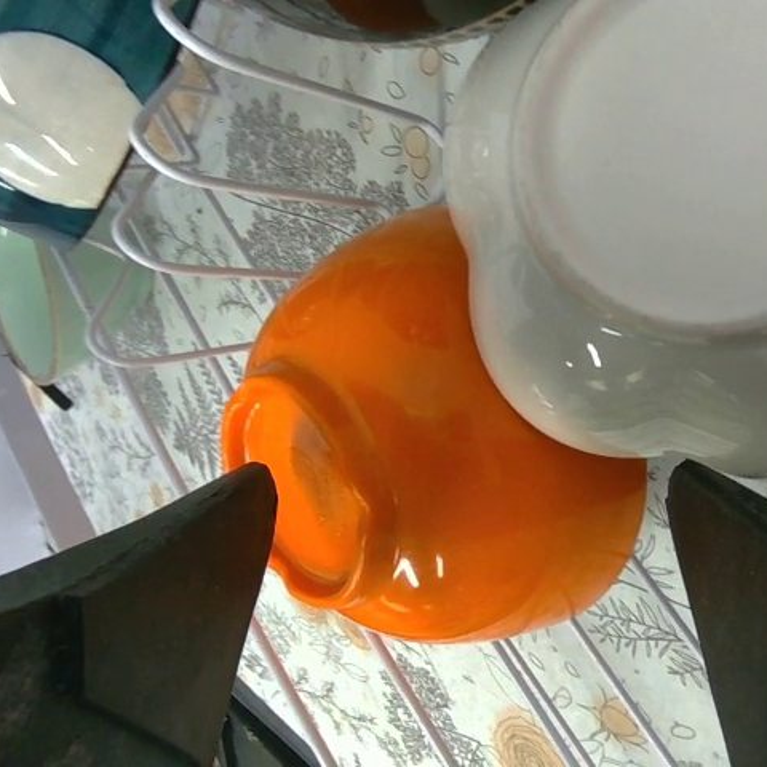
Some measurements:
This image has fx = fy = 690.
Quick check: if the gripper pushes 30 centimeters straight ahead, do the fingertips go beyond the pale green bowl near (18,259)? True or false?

true

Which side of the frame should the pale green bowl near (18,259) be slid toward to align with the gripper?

right

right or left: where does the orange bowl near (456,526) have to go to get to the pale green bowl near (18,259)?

left

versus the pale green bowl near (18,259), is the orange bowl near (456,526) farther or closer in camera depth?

closer

